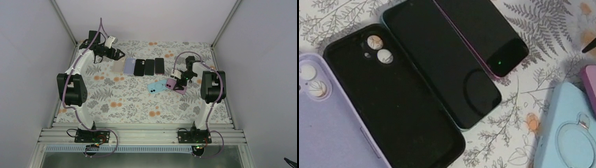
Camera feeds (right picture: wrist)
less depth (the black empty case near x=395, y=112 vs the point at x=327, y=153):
point at x=327, y=153
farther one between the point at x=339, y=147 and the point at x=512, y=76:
point at x=512, y=76
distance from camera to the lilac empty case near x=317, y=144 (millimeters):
272
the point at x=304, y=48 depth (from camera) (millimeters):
297
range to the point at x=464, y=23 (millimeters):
393
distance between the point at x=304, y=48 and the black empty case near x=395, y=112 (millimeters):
104
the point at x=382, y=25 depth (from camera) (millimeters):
339
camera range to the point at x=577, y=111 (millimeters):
422
